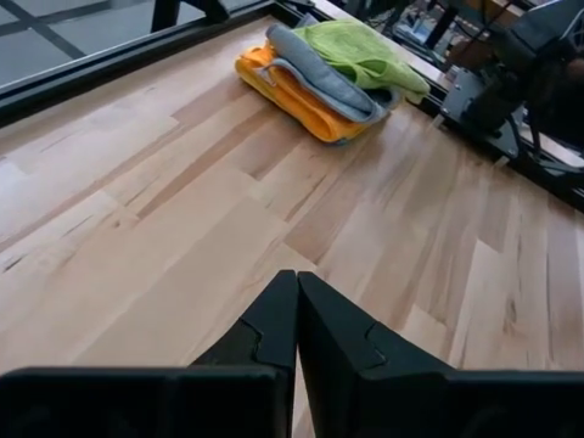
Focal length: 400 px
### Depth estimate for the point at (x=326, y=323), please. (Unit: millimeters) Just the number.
75

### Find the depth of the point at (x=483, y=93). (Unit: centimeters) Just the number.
57.6

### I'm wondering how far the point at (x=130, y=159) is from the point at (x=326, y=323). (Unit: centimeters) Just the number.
31.0

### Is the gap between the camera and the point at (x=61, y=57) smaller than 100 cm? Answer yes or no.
No.

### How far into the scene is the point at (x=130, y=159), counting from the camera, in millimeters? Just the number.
337

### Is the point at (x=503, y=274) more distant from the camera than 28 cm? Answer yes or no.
Yes.

